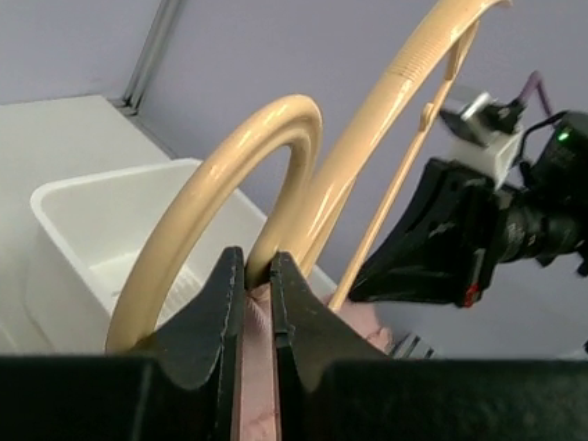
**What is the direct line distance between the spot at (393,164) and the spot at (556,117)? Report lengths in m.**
Around 0.476 m.

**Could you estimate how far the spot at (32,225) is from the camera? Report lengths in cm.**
Around 71.9 cm.

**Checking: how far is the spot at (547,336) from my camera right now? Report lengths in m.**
Around 0.856 m.

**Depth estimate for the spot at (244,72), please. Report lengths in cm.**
Around 99.5 cm.

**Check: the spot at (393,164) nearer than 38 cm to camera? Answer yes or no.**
No.

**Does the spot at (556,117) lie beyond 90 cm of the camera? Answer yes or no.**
No.

